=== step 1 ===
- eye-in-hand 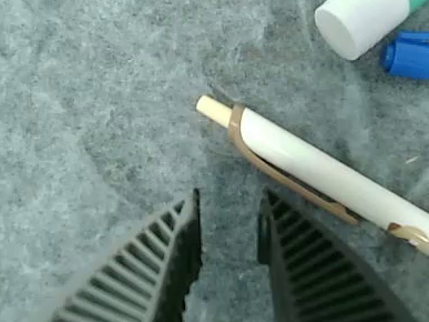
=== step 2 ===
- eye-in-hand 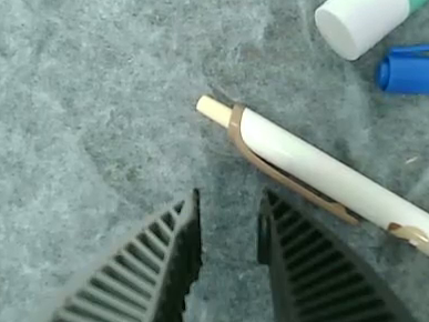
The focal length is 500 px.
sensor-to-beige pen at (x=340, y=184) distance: 5.9 inches.
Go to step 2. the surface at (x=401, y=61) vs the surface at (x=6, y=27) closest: The surface at (x=401, y=61).
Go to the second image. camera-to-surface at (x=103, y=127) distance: 6.6 inches.
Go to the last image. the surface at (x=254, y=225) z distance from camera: 6.2 inches.
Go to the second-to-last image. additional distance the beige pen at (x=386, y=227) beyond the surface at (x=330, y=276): 1.7 inches.
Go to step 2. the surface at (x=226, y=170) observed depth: 6.3 inches.
